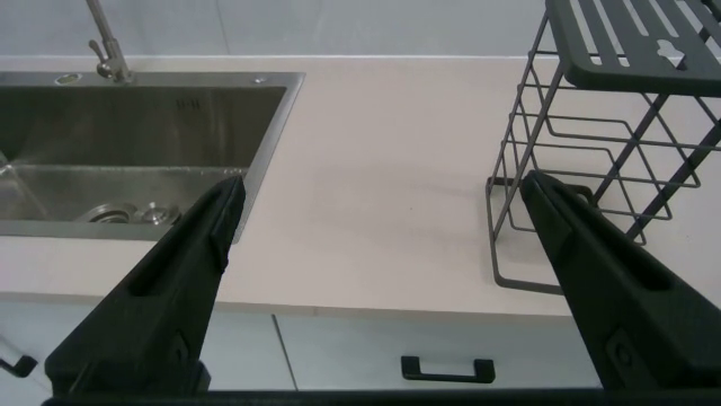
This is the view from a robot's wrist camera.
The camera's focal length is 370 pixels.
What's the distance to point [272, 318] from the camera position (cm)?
35.5cm.
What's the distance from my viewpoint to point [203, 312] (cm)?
9.4cm.
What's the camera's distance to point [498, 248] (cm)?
36.0cm.
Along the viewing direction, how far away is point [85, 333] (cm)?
6.9cm.
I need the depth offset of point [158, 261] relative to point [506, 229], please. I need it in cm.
-29.1cm.
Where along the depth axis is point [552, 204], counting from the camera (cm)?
11.2cm.
